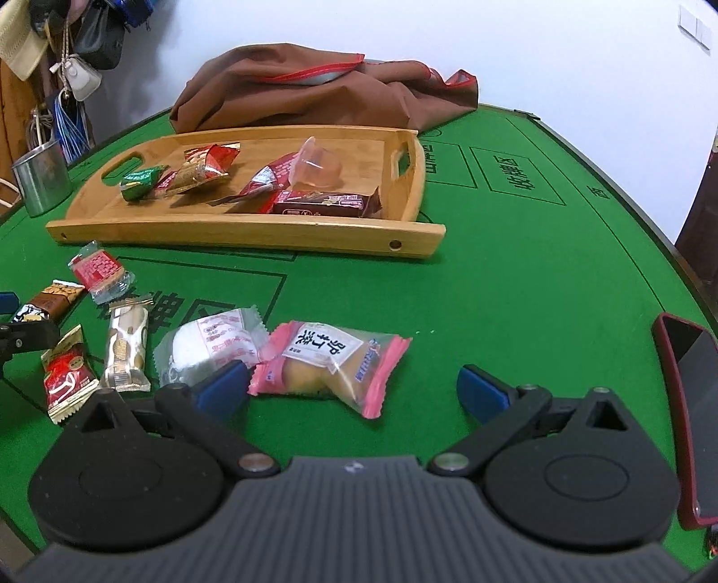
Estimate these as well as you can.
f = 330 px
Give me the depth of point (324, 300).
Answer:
That's 20.1cm.
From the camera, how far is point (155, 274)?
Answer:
Looks like 21.6cm.
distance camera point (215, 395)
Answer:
Depth: 10.2cm.
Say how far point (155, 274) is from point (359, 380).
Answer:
They're about 17.6cm apart.
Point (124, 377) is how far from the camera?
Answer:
The camera is 13.6cm from point (124, 377).
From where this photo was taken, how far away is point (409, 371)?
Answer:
The depth is 16.5cm.
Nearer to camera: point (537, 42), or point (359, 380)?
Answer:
Point (359, 380), it seems.
